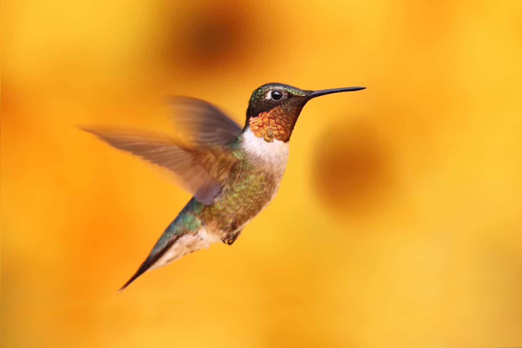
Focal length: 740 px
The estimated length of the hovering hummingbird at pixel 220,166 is 87 millimetres.
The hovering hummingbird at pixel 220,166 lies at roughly 199 millimetres from the camera.
